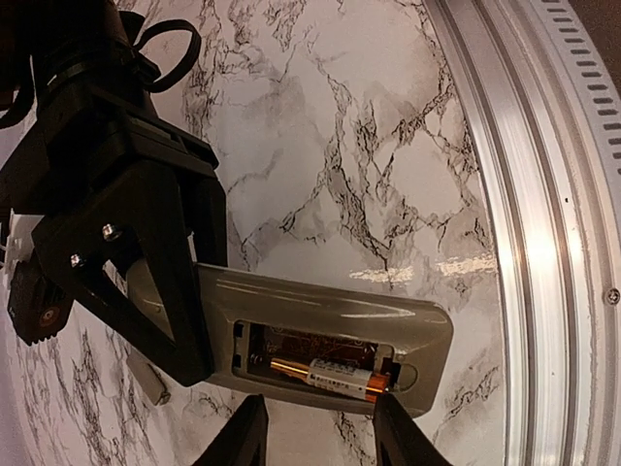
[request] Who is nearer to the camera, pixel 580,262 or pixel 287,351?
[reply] pixel 287,351
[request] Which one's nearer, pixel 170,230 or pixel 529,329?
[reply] pixel 170,230
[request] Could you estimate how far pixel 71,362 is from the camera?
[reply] roughly 29.4 centimetres
